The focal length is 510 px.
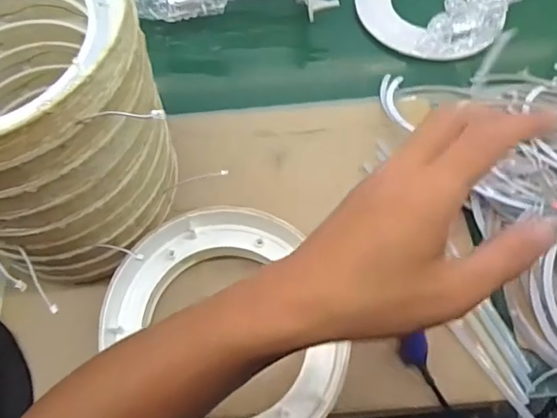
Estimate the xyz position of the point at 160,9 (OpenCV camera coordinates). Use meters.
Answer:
(-0.154, -0.262, 0.621)

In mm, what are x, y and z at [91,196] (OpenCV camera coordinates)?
(-146, -12, 382)

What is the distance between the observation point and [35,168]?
0.321m

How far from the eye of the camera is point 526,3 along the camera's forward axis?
0.805m

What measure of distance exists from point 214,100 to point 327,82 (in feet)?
0.591

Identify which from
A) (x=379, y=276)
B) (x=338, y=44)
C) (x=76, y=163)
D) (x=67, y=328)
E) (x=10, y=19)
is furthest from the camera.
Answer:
(x=338, y=44)

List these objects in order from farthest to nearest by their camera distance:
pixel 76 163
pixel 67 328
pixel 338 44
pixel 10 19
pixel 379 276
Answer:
1. pixel 338 44
2. pixel 67 328
3. pixel 10 19
4. pixel 76 163
5. pixel 379 276

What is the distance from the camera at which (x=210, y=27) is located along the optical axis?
70.3cm

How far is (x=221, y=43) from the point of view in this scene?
723mm

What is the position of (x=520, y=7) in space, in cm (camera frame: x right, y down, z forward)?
(37.8, -32.5, 81.3)

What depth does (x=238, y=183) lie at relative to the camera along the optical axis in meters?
0.589

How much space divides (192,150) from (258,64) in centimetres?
26.0

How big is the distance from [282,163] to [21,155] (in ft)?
1.135

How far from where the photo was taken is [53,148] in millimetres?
314

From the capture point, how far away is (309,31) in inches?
28.59

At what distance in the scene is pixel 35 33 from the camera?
490 mm

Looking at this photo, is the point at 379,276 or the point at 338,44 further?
the point at 338,44

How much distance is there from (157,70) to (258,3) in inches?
6.95

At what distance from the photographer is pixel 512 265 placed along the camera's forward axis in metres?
0.250

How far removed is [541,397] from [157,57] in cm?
59.8

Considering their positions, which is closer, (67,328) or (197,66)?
(67,328)
